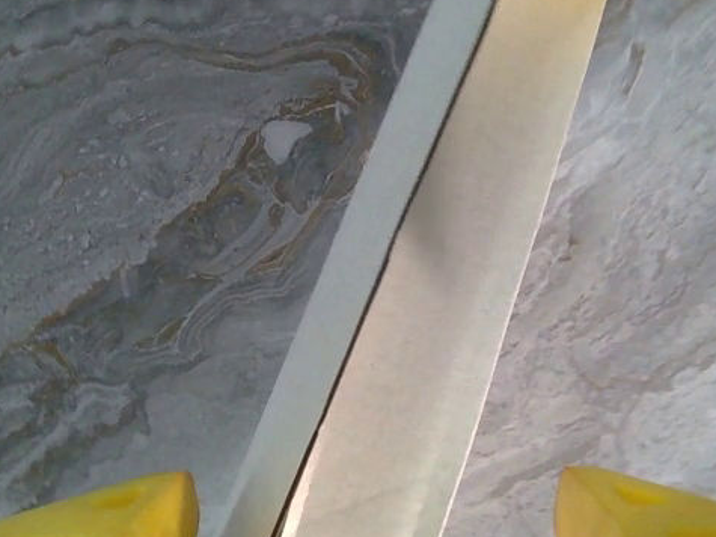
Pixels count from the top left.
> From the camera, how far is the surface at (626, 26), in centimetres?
Approximately 24.7 centimetres.
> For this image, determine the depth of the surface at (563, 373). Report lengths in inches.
About 9.0 inches from the camera.
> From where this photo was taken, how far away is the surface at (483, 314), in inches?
4.4 inches or so.
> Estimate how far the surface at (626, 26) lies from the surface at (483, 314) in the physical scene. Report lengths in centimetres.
roughly 19.6 centimetres
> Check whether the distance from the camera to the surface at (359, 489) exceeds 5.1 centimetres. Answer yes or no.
yes
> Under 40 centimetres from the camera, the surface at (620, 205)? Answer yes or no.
yes
